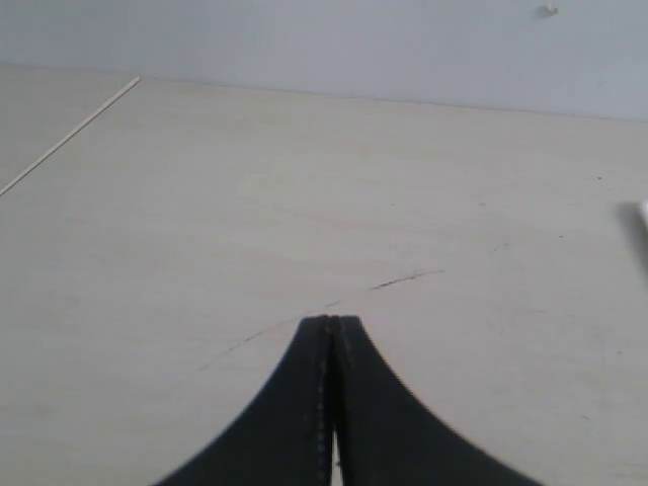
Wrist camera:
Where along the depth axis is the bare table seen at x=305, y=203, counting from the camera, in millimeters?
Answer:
473 millimeters
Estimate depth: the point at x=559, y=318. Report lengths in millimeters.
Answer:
364 millimeters
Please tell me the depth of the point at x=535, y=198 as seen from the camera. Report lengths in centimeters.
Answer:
49.0 centimeters
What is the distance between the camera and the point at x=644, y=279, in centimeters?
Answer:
39.9 centimeters
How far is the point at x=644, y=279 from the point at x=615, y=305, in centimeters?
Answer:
4.7 centimeters
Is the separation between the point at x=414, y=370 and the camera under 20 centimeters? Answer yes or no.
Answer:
no
